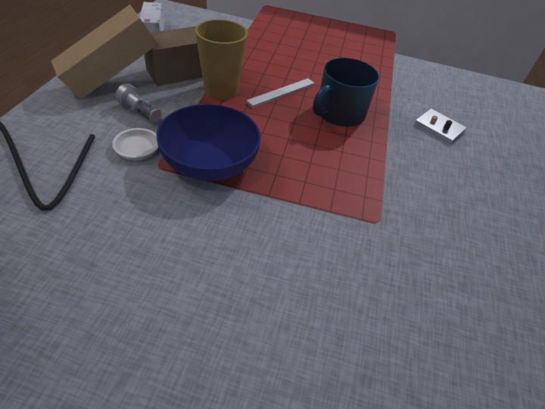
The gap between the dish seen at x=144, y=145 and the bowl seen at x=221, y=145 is 13 millimeters.
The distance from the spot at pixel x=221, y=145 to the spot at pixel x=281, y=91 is 163 millimeters.
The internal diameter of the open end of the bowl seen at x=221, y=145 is 120 millimeters.
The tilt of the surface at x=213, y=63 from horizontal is 83 degrees.
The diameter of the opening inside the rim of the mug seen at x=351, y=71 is 77 millimeters.
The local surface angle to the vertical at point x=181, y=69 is 0 degrees.
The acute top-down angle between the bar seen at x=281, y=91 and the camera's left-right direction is 39 degrees.
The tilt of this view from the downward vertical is 42 degrees.
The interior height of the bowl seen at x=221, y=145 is 36 millimeters.
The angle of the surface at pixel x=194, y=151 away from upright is 90 degrees.
